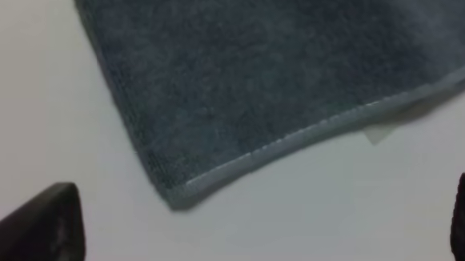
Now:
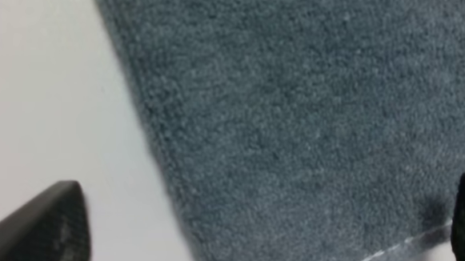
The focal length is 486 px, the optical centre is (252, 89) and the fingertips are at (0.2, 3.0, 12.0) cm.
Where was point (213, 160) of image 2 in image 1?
[149, 99]
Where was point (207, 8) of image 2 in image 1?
[143, 20]
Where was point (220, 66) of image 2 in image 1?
[151, 50]
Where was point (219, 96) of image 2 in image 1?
[151, 66]
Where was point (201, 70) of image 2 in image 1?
[140, 52]
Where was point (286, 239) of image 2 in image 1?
[192, 144]
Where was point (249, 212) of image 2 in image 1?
[170, 127]
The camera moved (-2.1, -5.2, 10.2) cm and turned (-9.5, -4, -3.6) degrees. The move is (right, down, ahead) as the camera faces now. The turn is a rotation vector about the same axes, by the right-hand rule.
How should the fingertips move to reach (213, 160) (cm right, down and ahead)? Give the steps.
In image 1: (149, 99)
Lens distortion: small
With the camera's turn undone = (149, 99) rotated by (9.5, 4, 3.6) degrees = (185, 13)
Shift in y = 13 − 160 = -147 px
Pixels from centre = 13 − 89 = -76 px
Depth = (focal length × move down − pixels from centre × move ahead) ÷ shift = (486 × (-5.2) − (-76) × 10.2) ÷ (-147) = (-2527.2 − (-775.2)) ÷ (-147) = -1752 ÷ (-147) = 11.9 cm
Right of the camera = (x − centre x) × depth ÷ focal length = (213 − 252) × 11.9 ÷ 486 = -1.0 cm
Down from the camera = (y − centre y) × depth ÷ focal length = (160 − 89) × 11.9 ÷ 486 = 1.7 cm
Offset = (right, down, depth) − fingertips = (-1.0, 1.7, 11.9) − (0.2, 3.0, 12.0) = (-1.2, -1.3, -0.1) cm
Would closing now pinch that exact spot? maybe
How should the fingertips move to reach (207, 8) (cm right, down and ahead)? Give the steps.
In image 1: (143, 20)
Lens distortion: small
With the camera's turn undone = (143, 20) rotated by (9.5, 4, 3.6) degrees = (182, -69)
Shift in y = -69 − 8 = -77 px
Pixels from centre = -69 − 89 = -158 px
Depth = (focal length × move down − pixels from centre × move ahead) ÷ shift = (486 × (-5.2) − (-158) × 10.2) ÷ (-77) = (-2527.2 − (-1611.6)) ÷ (-77) = -915.6 ÷ (-77) = 11.9 cm
Right of the camera = (x − centre x) × depth ÷ focal length = (207 − 252) × 11.9 ÷ 486 = -1.1 cm
Down from the camera = (y − centre y) × depth ÷ focal length = (8 − 89) × 11.9 ÷ 486 = -2.0 cm
Offset = (right, down, depth) − fingertips = (-1.1, -2.0, 11.9) − (0.2, 3.0, 12.0) = (-1.3, -5.0, -0.1) cm
Would closing now pinch that exact spot? no
